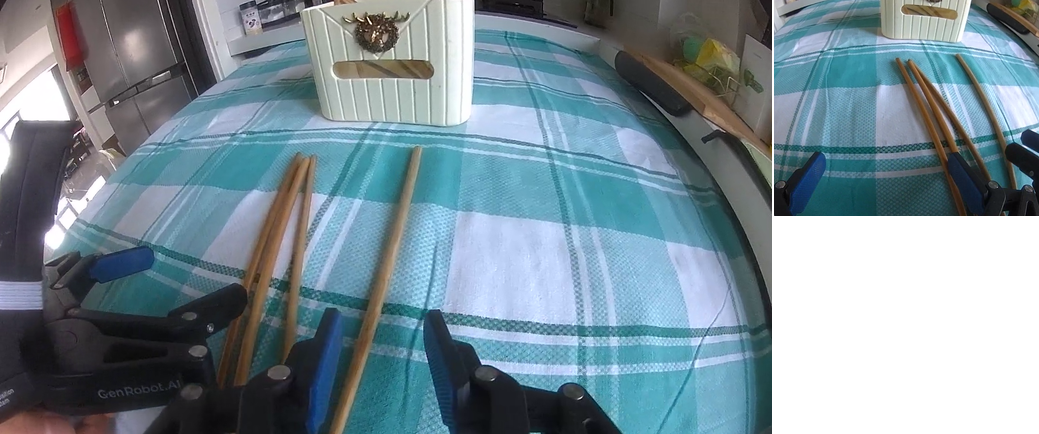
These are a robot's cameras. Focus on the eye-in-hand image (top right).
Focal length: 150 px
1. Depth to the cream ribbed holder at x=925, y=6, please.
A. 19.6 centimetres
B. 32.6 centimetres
A. 19.6 centimetres
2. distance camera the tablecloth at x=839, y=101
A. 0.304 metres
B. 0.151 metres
B. 0.151 metres
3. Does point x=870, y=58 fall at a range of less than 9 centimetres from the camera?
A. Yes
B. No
B. No
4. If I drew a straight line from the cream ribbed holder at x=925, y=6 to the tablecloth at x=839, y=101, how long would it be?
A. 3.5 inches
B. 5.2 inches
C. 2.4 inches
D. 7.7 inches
D. 7.7 inches
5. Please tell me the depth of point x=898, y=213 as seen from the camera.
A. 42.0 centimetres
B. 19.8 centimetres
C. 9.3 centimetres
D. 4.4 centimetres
C. 9.3 centimetres
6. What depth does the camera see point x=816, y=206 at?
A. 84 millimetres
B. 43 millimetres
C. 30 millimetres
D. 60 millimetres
A. 84 millimetres
